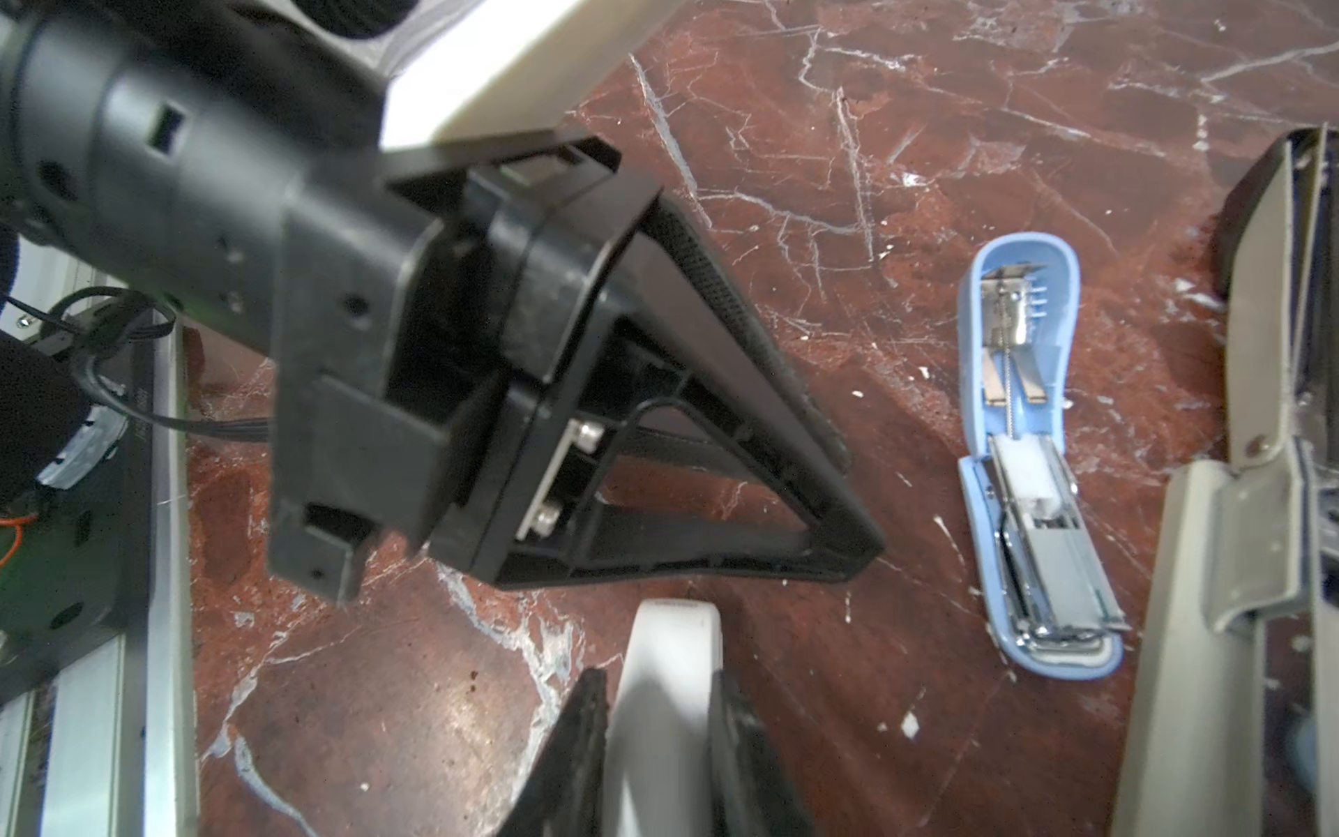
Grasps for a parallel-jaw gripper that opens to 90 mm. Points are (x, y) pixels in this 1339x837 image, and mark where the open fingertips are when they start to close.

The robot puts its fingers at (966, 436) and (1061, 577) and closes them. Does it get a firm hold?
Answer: No

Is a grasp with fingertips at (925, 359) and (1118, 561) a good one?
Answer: No

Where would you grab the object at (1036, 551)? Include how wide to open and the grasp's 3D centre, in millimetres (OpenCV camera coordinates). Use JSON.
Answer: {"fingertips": [[926, 476], [1091, 476]], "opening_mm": 45, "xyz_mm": [107, 15, 142]}

